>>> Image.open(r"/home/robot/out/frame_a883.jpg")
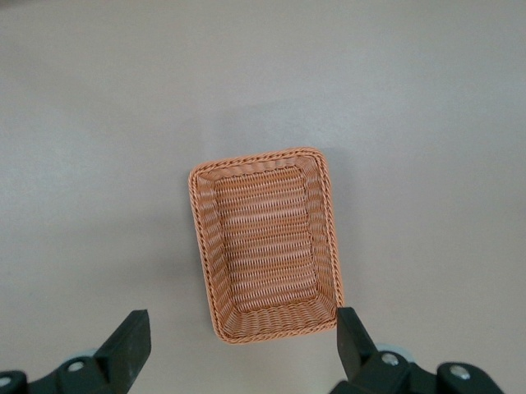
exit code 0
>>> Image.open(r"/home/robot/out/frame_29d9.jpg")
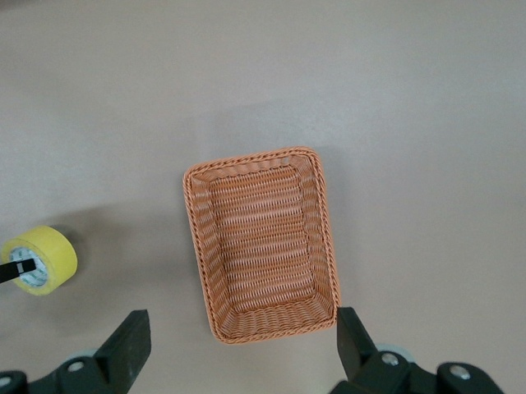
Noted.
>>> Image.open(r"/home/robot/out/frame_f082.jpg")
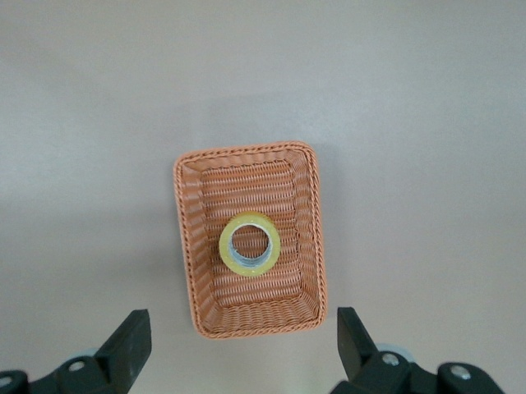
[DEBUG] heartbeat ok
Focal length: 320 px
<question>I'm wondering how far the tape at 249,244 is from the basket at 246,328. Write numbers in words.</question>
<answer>one hundred fifty-five millimetres</answer>
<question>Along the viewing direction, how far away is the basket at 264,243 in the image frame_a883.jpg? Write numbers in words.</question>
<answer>six hundred twenty-seven millimetres</answer>
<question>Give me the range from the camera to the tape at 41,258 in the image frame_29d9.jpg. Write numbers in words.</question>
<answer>five hundred thirty-two millimetres</answer>
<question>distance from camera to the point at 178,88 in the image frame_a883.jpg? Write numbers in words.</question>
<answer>five hundred ninety-four millimetres</answer>
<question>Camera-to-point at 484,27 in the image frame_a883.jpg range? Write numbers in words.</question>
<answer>five hundred eighty-four millimetres</answer>
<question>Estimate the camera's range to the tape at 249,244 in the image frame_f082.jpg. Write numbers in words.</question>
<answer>six hundred seventeen millimetres</answer>
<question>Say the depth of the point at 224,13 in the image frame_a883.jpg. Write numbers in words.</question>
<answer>five hundred eighty millimetres</answer>
